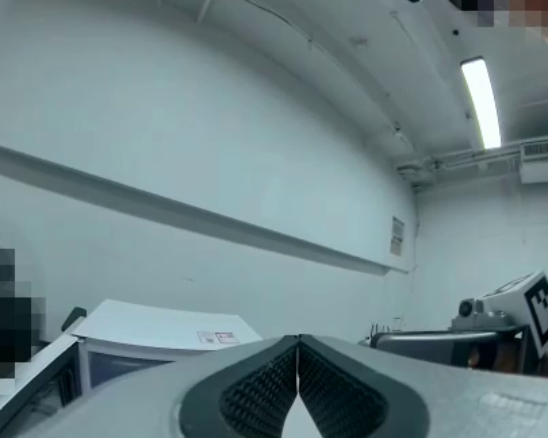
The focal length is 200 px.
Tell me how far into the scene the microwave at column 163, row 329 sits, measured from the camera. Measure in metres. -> 0.437
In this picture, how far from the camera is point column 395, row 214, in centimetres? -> 288.3
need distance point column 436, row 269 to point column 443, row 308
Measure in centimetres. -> 68.9
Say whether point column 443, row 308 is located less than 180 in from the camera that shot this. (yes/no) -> Yes.
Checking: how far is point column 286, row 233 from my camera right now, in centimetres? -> 177.3
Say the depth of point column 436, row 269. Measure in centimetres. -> 279.3
